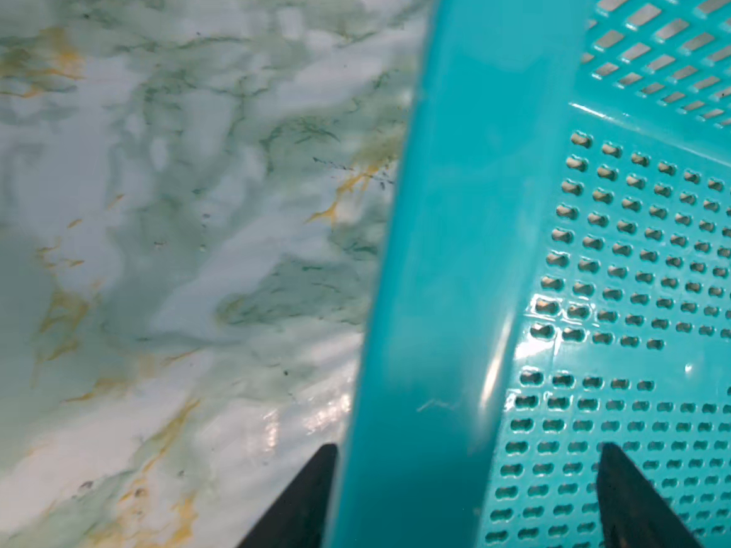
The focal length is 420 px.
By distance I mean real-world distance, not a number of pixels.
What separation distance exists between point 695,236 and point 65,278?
9.04 inches

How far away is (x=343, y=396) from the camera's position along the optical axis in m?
0.16

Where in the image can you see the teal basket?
(427, 265)

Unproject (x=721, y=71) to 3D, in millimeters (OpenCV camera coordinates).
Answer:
(111, -59, 106)

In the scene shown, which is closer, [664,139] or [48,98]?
[48,98]

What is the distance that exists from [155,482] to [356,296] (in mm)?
80

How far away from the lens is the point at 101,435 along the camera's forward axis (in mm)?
151

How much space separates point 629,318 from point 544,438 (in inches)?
2.45

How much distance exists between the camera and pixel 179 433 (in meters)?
0.15

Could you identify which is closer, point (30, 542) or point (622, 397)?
point (30, 542)

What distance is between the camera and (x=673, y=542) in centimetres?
6.2

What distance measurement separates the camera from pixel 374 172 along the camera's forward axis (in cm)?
14.5

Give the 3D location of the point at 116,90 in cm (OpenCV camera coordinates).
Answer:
(-6.6, -4.8, 13.0)

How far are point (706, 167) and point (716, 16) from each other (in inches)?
3.71

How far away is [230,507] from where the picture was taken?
16.2 cm

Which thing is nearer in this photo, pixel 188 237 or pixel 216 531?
pixel 188 237

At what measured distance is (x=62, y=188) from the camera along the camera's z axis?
0.13 m

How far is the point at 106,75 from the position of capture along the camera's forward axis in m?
0.13
